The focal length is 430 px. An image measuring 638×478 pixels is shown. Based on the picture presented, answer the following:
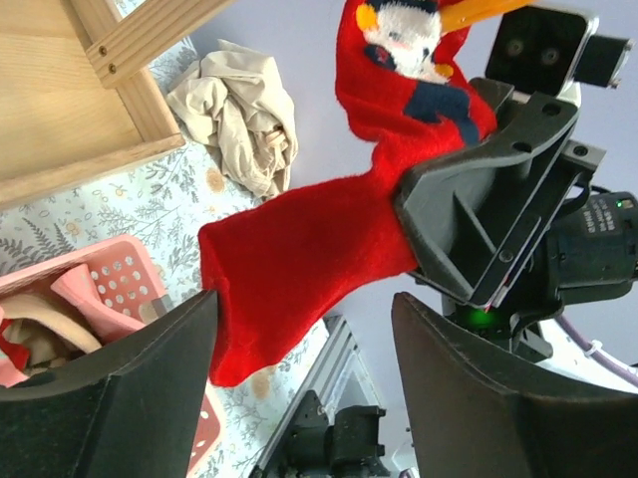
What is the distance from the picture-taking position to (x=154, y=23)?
449mm

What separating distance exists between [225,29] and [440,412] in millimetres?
782

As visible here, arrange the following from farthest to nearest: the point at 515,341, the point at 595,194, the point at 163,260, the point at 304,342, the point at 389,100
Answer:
the point at 304,342
the point at 163,260
the point at 515,341
the point at 595,194
the point at 389,100

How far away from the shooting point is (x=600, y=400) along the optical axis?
0.04m

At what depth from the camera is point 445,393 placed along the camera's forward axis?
0.09 meters

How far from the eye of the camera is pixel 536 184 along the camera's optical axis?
19.2 centimetres

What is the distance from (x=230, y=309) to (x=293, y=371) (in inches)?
22.15

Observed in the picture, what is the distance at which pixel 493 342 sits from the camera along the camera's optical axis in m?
0.29

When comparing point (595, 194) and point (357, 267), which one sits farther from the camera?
point (595, 194)

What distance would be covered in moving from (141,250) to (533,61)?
0.33m

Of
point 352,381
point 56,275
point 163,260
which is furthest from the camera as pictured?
point 352,381

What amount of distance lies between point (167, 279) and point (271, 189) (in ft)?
0.98

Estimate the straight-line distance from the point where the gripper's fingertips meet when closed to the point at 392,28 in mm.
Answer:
101

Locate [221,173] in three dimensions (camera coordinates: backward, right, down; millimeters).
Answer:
(-662, -151, -101)

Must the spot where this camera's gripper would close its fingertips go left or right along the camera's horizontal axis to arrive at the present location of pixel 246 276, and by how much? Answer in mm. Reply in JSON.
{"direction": "left", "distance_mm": 20}

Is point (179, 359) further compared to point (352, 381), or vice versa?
point (352, 381)

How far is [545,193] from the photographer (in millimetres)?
208

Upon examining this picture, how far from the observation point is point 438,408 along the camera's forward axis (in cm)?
9.7

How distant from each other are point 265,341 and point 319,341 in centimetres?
64.2

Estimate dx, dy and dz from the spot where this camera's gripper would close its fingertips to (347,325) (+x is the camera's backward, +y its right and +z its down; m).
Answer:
(-0.737, 0.062, 0.158)

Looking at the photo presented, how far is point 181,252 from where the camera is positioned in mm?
540

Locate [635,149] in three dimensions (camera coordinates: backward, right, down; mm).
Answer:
(-609, 448, -126)

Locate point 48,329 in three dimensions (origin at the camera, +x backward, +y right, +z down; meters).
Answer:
(-0.346, -0.224, 0.075)

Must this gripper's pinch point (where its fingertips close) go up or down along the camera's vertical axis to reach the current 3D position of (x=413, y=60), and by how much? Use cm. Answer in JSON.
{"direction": "up", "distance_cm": 8.7}

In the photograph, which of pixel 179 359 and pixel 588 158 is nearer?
pixel 179 359

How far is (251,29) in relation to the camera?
2.392 ft

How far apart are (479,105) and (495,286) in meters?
0.08
